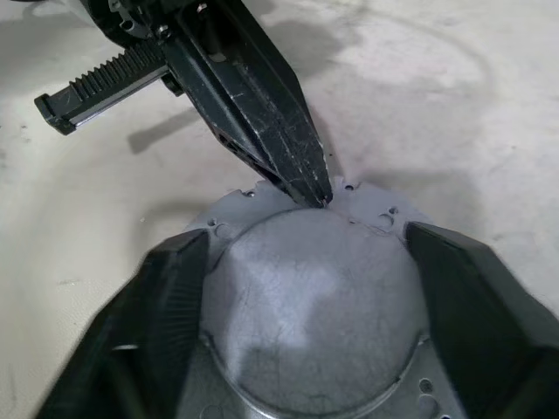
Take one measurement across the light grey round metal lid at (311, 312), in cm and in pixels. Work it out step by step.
Actual span: about 5.8 cm
Endpoints: (202, 314), (424, 310)
Span in pixels = sqrt((424 - 202)^2 + (314 - 310)^2) = 222 px
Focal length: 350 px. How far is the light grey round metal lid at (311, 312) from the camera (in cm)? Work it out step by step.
Distance from the camera = focal length * actual span / span in pixels = 350 * 5.8 / 222 = 9.1 cm
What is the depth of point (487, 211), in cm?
14.9
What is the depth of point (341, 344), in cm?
8.5
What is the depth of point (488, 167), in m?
0.161
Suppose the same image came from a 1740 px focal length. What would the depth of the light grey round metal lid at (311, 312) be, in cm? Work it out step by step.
Distance from the camera = focal length * actual span / span in pixels = 1740 * 5.8 / 222 = 45.5 cm
